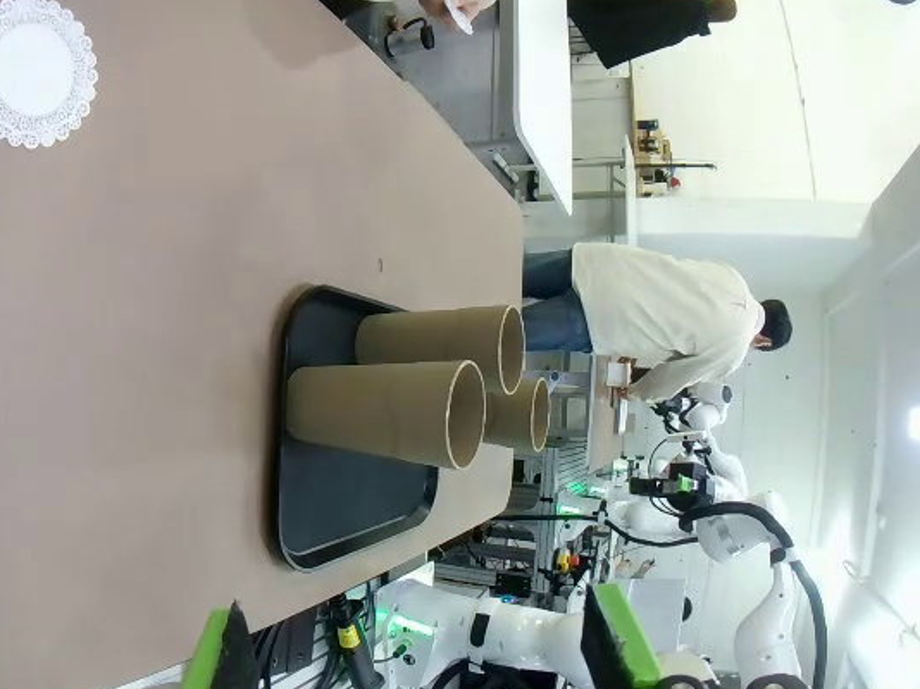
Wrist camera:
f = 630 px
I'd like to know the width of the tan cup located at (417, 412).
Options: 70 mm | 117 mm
70 mm

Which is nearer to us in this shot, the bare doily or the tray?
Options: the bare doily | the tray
the bare doily

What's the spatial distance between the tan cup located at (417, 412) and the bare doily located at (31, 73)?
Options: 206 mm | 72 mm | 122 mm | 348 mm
348 mm

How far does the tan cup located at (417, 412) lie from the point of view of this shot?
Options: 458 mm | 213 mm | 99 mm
458 mm

